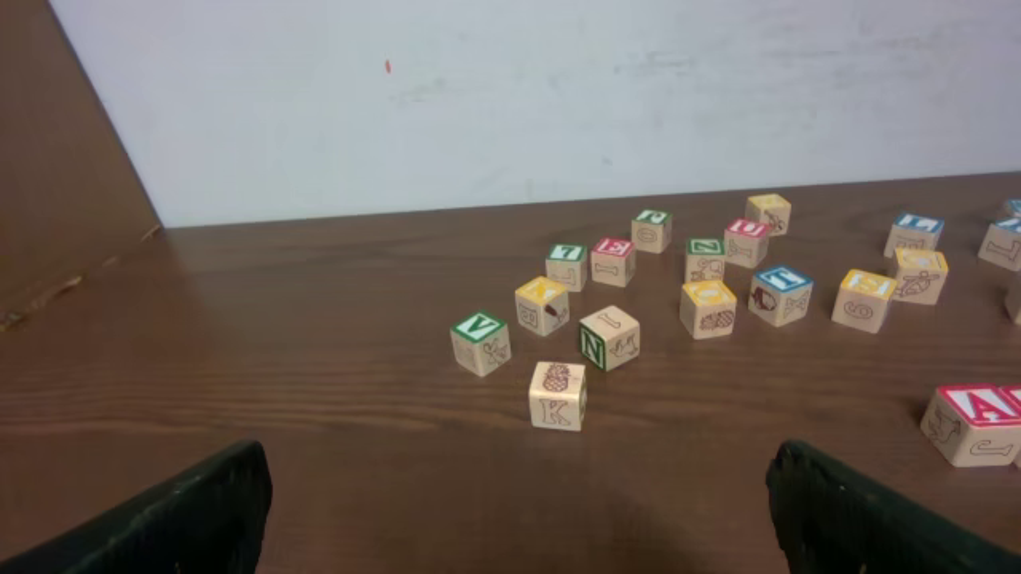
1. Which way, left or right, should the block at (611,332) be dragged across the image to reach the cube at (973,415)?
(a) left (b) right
b
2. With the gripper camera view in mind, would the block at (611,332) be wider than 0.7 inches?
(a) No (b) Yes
b
